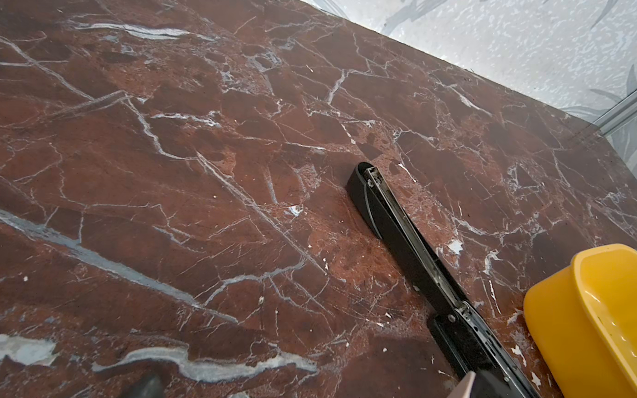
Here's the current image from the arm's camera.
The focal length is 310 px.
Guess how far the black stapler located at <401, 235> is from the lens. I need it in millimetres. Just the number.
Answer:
261
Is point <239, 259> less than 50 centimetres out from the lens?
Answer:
Yes
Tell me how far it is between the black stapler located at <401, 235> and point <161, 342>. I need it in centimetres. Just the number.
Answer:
18.9
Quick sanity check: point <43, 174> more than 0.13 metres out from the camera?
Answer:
Yes
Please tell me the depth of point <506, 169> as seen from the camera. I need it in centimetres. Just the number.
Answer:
44.8
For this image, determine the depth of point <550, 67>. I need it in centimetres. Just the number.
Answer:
64.9
